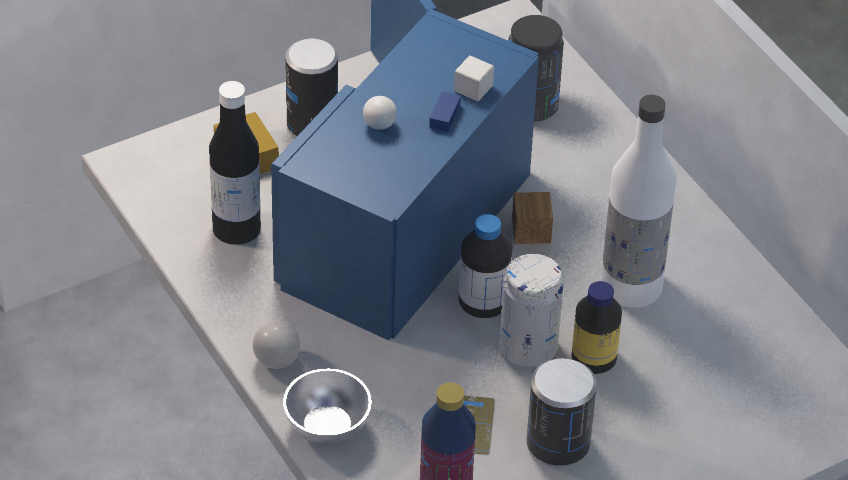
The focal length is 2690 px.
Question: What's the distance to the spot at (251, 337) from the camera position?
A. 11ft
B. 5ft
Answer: A.

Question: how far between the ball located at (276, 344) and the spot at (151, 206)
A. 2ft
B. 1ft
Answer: B.

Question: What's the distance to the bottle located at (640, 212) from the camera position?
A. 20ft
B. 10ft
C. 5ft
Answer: B.

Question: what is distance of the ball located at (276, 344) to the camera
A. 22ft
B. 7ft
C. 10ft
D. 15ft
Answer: C.

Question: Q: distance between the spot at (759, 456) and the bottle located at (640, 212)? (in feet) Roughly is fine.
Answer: 1ft

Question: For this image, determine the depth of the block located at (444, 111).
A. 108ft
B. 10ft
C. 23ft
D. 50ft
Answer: B.

